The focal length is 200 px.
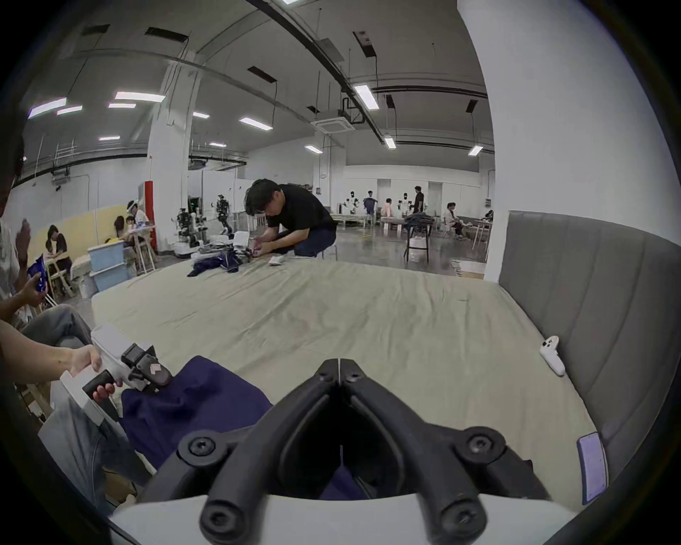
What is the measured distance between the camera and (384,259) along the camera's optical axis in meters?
3.34

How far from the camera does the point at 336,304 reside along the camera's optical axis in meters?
0.65

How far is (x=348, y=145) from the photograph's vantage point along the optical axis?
7.94 m

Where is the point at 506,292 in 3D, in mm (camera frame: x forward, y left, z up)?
(740, -782, -91)

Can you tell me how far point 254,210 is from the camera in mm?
1153

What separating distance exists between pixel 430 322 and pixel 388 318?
12.7 cm

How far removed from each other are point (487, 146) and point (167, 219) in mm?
11474

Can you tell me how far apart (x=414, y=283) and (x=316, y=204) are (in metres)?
0.98

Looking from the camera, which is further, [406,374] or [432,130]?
[432,130]

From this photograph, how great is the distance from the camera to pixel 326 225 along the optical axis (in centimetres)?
154.3

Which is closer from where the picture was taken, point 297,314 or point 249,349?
point 249,349

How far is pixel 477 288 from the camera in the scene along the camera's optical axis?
0.80m

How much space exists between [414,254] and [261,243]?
2.44 m

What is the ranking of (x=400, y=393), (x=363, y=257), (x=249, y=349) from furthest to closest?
(x=363, y=257) → (x=249, y=349) → (x=400, y=393)

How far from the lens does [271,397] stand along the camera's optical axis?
304mm

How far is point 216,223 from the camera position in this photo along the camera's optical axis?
12.835ft

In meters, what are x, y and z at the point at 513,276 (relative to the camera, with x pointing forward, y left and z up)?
(0.690, -0.774, -0.016)

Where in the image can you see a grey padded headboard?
[590, 295]
